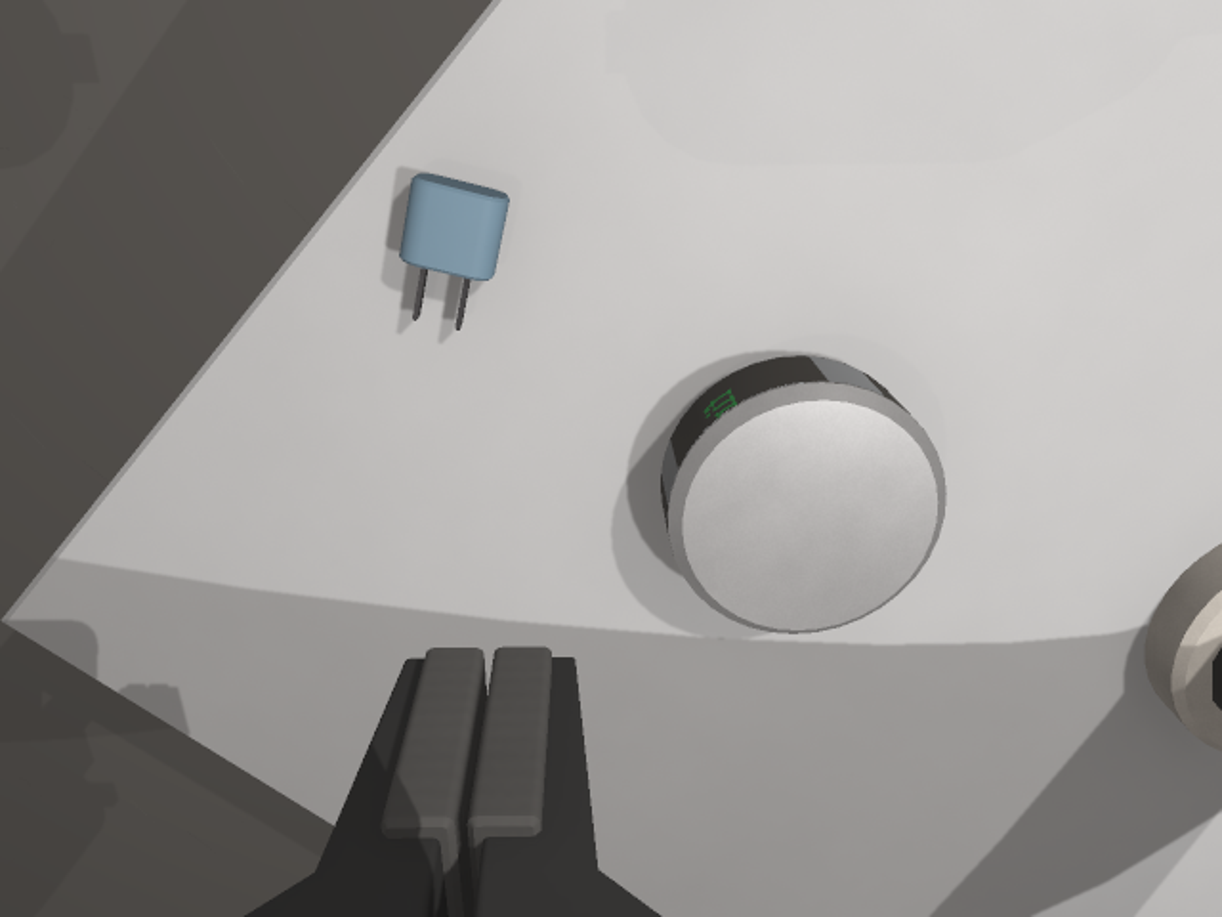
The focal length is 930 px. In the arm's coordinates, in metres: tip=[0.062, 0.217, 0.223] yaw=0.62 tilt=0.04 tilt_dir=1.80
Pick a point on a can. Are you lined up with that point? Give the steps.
Can: at (800, 495)
Where the gripper would land: (551, 275)
Gap right in the picture ≈ 0.074 m
Gap up in the picture ≈ -0.059 m
Picture right, in the arm's axes = (cos(yaw), sin(yaw)) = (cos(0.62), sin(0.62)) = (0.814, 0.581)
Picture up, in the arm's axes = (-sin(yaw), cos(yaw)) = (-0.581, 0.814)
Move = gap right × picture right + gap up × picture up = 0.074 × (0.814, 0.581) + (-0.059) × (-0.581, 0.814) = (0.095, -0.005) m
New position = tip + move = (0.062, 0.217) + (0.095, -0.005) = (0.157, 0.212) m
Distance to move = √(0.095² + (-0.005)²) = 0.095 m
Lined up (within 0.02 m)? 0.095 ≥ 0.02, so no
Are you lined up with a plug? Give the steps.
Plug: at (453, 232)
Where the gripper would land: (551, 275)
Gap right in the picture ≈ -0.026 m
Gap up in the picture ≈ 0.016 m
Picture right, in the arm's axes = (cos(yaw), sin(yaw)) = (cos(0.62), sin(0.62)) = (0.814, 0.581)
Picture up, in the arm's axes = (-sin(yaw), cos(yaw)) = (-0.581, 0.814)
Move = gap right × picture right + gap up × picture up = -0.026 × (0.814, 0.581) + 0.016 × (-0.581, 0.814) = (-0.030, -0.002) m
New position = tip + move = (0.062, 0.217) + (-0.030, -0.002) = (0.032, 0.215) m
Distance to move = √((-0.030)² + (-0.002)²) = 0.030 m
Lined up (within 0.02 m)? 0.030 ≥ 0.02, so no
